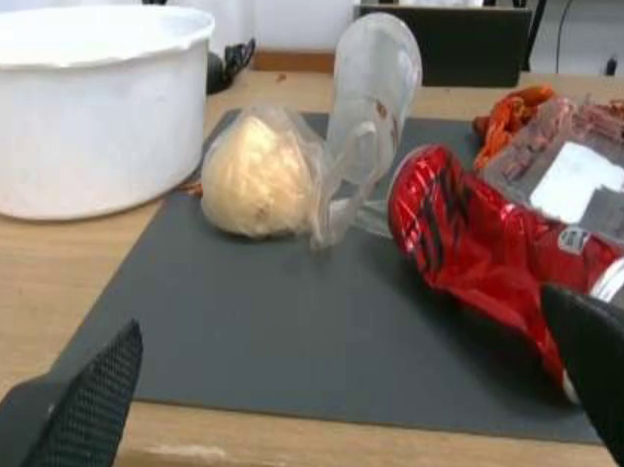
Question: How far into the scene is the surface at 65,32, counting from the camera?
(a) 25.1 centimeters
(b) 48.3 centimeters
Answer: (b) 48.3 centimeters

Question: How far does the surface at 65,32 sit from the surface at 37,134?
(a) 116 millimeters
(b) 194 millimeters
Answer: (b) 194 millimeters

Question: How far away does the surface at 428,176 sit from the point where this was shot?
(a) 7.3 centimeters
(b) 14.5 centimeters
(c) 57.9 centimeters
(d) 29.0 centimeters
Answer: (d) 29.0 centimeters

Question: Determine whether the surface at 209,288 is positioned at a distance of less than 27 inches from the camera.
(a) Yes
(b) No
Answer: (a) Yes

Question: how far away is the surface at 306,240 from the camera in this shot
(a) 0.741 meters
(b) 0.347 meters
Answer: (b) 0.347 meters

